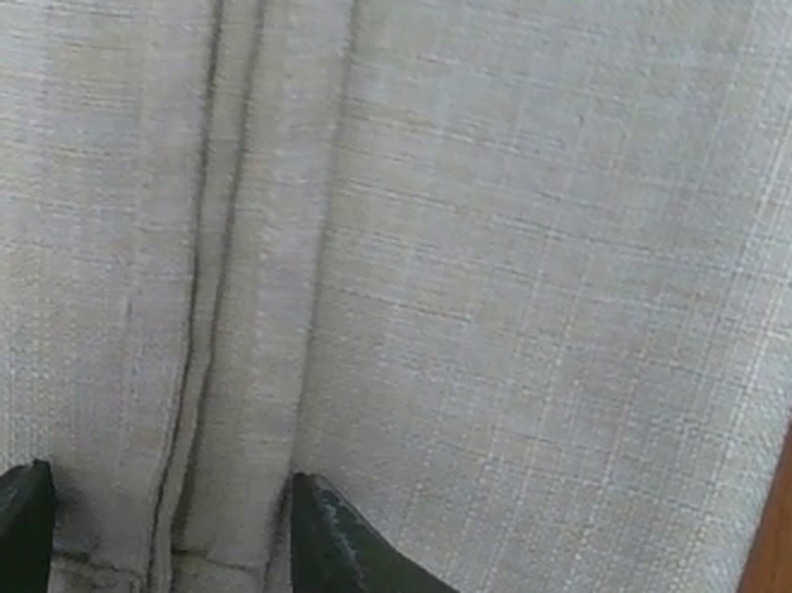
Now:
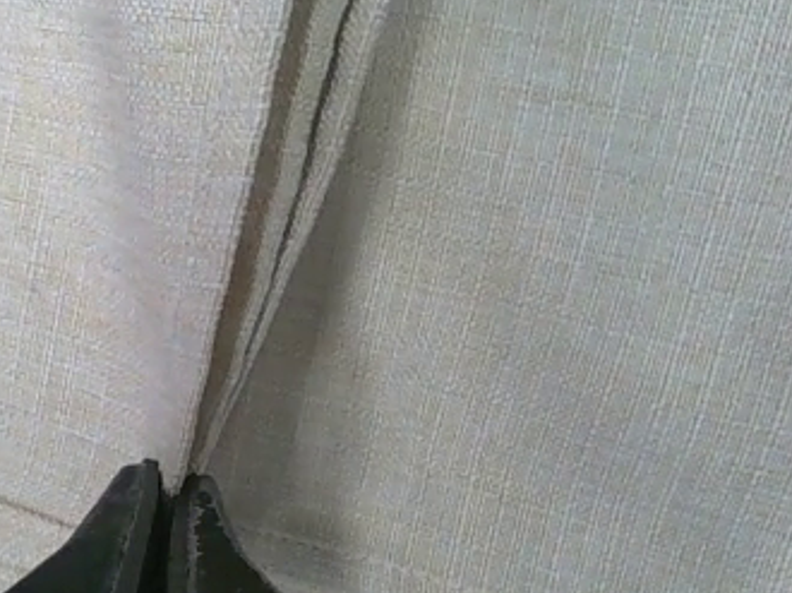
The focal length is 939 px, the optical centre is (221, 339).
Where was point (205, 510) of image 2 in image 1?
on the gripper
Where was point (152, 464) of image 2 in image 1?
moved
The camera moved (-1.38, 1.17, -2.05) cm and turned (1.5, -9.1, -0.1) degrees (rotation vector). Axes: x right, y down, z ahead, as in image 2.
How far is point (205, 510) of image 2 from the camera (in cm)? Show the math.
Match in image 1: it moves with the camera, so can't triangulate
Depth by eye: about 12.1 cm
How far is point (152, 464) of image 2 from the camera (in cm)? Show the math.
Match in image 1: it moved, so can't triangulate
Depth by eye: about 14.4 cm
